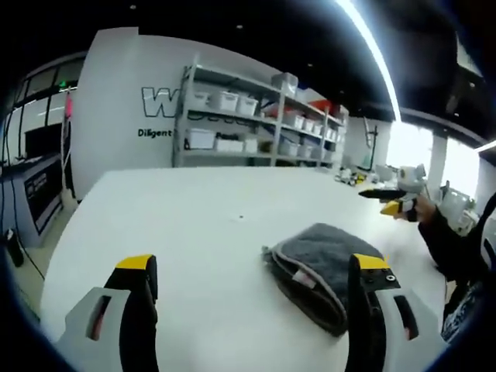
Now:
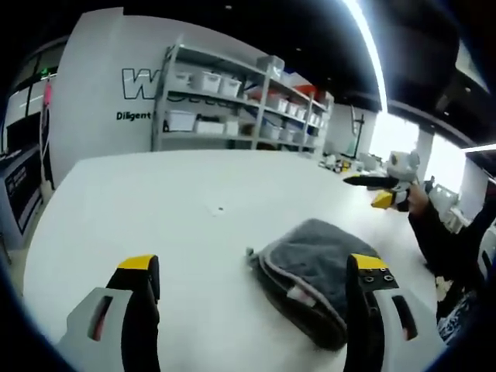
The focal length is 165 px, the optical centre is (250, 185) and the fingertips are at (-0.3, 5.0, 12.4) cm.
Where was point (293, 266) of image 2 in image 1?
[299, 255]
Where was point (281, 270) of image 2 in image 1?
[288, 258]
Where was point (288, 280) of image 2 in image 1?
[294, 266]
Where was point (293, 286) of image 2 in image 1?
[297, 270]
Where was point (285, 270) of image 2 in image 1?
[292, 258]
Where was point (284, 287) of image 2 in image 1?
[291, 273]
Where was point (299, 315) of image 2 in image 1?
[304, 300]
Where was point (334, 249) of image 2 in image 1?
[336, 246]
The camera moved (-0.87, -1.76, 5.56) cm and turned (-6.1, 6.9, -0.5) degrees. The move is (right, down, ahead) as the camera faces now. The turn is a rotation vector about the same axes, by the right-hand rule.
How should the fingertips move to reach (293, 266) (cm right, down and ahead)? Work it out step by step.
Match in image 1: (299, 255)
Lens distortion: large, but it mostly cancels out here
With the camera's turn undone = (299, 255) rotated by (6.1, -6.9, 0.5) degrees = (276, 234)
Disparity in y = 234 − 266 = -32 px
Pixels from centre = 234 − 185 = 49 px
Depth = (focal length × move down − pixels from centre × move ahead) ÷ disparity = (165 × (-1.76) − 49 × 5.56) ÷ (-32) = (-290.4 − 272.44) ÷ (-32) = -562.84 ÷ (-32) = 17.6 cm
Right of the camera ≈ 5.1 cm
Down from the camera ≈ 9.7 cm
Offset = (right, down, depth) − fingertips = (5.1, 9.7, 17.6) − (-0.3, 5.0, 12.4) = (5.4, 4.7, 5.2) cm
Between the fingers? no
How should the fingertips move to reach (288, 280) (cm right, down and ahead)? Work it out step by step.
Match in image 1: (294, 266)
Lens distortion: too large to triangulate
Depth by eye ≈ 15.8 cm
Right of the camera ≈ 4.2 cm
Down from the camera ≈ 10.7 cm
Offset = (right, down, depth) − fingertips = (4.2, 10.7, 15.8) − (-0.3, 5.0, 12.4) = (4.5, 5.7, 3.4) cm
Between the fingers? no
